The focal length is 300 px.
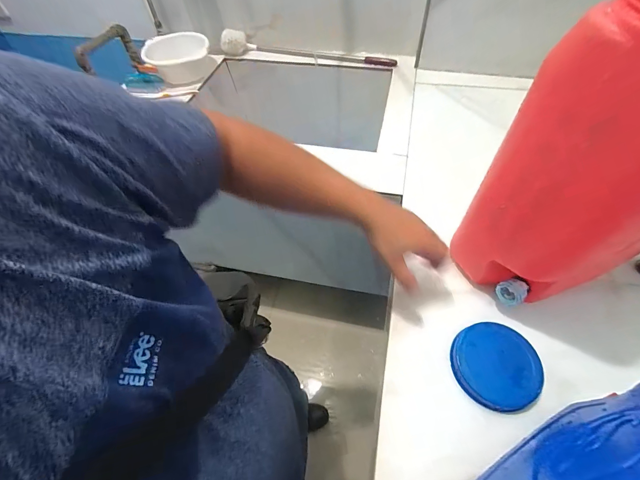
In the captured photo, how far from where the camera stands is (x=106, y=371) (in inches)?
6.80

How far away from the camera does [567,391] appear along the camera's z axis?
43.1 cm

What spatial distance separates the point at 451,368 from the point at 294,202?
35.1cm

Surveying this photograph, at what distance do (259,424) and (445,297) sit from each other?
0.360 meters

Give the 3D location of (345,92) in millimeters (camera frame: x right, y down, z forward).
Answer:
(98, -546, 1119)

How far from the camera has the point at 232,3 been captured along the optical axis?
108.5 cm

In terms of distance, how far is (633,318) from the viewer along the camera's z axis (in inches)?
18.77

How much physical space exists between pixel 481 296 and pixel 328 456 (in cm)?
134.8

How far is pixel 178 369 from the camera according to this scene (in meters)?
0.219

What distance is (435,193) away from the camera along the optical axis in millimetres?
1102

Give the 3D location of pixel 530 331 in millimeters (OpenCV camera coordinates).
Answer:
(342, 148, 479)

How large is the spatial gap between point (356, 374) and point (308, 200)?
1.178 metres

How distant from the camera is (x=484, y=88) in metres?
0.866

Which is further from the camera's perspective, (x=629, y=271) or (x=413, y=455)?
(x=629, y=271)

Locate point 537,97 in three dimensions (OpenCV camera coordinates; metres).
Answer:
(0.220, -0.144, 0.301)

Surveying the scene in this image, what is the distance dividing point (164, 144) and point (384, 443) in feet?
1.493

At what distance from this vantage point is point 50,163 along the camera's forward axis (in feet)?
0.519

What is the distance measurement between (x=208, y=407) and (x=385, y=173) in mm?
626

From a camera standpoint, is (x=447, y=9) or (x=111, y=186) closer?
(x=111, y=186)

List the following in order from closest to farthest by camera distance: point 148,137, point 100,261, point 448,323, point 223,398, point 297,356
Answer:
point 100,261 → point 148,137 → point 223,398 → point 448,323 → point 297,356

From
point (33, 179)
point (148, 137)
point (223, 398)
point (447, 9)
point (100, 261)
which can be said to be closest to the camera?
point (33, 179)

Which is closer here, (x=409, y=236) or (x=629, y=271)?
(x=409, y=236)

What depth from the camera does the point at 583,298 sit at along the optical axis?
0.493 m
